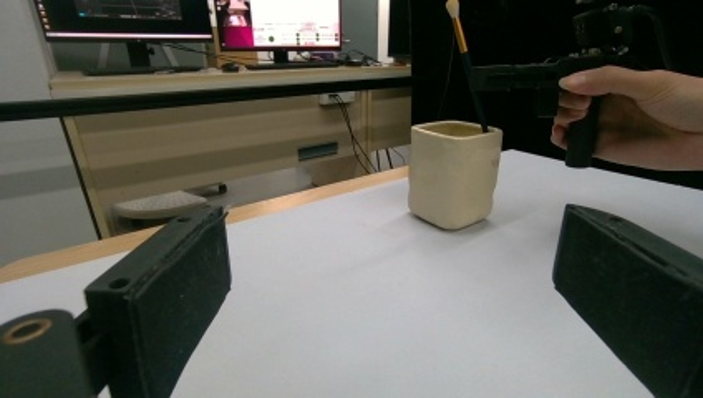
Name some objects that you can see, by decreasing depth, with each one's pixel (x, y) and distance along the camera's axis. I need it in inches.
computer monitor: [398, 35], 84.8 in
computer monitor: [279, 27], 66.3 in
wooden desk: [158, 133], 49.6 in
wooden desk: [125, 242], 17.0 in
beige ceramic cup: [453, 165], 14.4 in
wooden desk: [344, 291], 12.1 in

